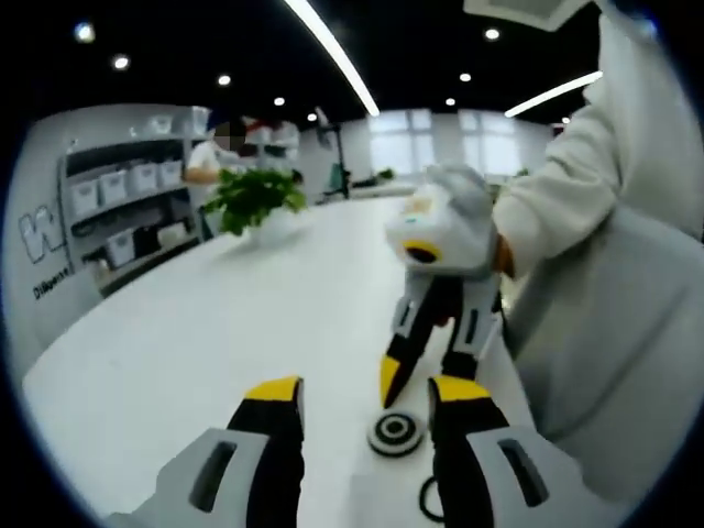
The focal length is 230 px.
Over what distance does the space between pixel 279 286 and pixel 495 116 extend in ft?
19.123

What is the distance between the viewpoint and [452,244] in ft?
0.457

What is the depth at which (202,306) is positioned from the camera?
395 millimetres

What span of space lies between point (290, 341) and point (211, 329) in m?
0.156

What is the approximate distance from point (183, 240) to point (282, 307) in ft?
7.351

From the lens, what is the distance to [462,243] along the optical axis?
0.451 ft

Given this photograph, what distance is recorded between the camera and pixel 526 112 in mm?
3492

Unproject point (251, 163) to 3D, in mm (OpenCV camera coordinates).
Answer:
(-1641, -1606, 2997)

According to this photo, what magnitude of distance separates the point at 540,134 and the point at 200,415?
21.563 ft

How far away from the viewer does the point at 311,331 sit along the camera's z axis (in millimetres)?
305

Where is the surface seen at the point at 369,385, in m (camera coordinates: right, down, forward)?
(0.009, 0.114, 0.212)

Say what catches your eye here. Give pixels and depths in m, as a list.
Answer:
- wheel (396, 432): 0.141 m

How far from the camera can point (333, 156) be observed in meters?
4.707

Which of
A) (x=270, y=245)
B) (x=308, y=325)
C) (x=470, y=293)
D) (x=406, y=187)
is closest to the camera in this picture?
(x=470, y=293)

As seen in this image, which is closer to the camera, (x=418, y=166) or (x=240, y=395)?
(x=240, y=395)

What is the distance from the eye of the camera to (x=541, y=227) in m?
0.180

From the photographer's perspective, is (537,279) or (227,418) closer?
(227,418)

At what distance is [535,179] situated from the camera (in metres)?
0.188
